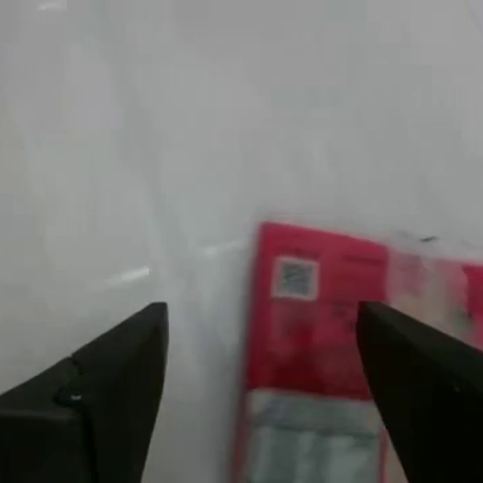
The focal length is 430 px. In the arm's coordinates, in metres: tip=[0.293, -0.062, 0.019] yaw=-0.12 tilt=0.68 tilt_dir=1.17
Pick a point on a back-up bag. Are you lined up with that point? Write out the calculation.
Back-up bag: at (325, 330)
Going straight down, the gripper lands at: (240, 324)
Offset right in the image ≈ 0.022 m
Offset up in the image ≈ -0.002 m
Image right, in the arm's axes = (cos(yaw), sin(yaw)) = (cos(-0.12), sin(-0.12)) = (0.993, -0.120)
Image up, in the arm's axes = (-sin(yaw), cos(yaw)) = (0.120, 0.993)
Move = offset right · image right + offset up · image up = 0.022 · (0.993, -0.120) + (-0.002) · (0.120, 0.993) = (0.022, -0.005) m
New position = tip + move = (0.293, -0.062) + (0.022, -0.005) = (0.315, -0.067) m
Length of the move = √(0.022² + (-0.005)²) = 0.023 m
Lined up (within 0.02 m)? 0.023 ≥ 0.02, so no
